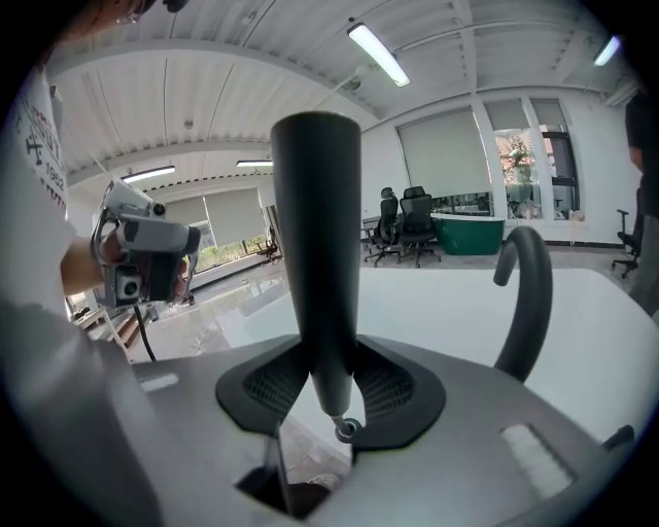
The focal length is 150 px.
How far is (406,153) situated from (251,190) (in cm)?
440.0

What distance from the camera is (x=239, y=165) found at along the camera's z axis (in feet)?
8.45

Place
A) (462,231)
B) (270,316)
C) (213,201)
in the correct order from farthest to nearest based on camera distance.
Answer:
(213,201), (462,231), (270,316)

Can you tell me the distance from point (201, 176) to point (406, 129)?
491.1 centimetres

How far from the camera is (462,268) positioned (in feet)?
5.36

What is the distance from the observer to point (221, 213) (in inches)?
151.32

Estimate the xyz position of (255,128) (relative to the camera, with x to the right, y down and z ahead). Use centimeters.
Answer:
(-135.9, -230.1, 205.7)

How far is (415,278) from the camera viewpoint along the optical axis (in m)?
0.70

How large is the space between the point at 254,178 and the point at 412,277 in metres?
5.17

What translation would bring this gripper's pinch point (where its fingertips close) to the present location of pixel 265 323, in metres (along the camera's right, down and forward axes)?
(-0.305, 0.245, 0.536)

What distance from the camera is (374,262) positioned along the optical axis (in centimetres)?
257.8

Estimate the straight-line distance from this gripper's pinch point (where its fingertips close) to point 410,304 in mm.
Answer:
612

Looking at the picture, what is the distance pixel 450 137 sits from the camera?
1928mm

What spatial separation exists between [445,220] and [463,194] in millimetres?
1031

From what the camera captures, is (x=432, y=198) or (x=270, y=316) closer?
(x=270, y=316)

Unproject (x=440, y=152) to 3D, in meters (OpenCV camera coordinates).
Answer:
(1.975, -1.959, 2.171)

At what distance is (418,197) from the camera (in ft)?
6.90

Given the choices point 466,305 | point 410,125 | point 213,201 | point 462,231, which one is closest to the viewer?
point 466,305

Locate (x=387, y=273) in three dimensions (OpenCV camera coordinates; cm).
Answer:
(29.8, 8.0, 81.5)

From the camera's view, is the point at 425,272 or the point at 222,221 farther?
the point at 222,221

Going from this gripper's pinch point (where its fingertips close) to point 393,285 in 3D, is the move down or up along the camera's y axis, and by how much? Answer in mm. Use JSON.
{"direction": "down", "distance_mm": 83}

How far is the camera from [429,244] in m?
2.62

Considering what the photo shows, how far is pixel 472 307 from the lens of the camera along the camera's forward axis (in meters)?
0.43

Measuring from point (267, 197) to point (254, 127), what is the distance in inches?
104.66

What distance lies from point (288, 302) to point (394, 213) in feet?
6.81

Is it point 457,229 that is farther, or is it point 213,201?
point 213,201

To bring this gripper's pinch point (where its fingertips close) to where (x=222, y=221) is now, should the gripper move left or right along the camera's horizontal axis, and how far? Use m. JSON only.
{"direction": "left", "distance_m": 3.227}
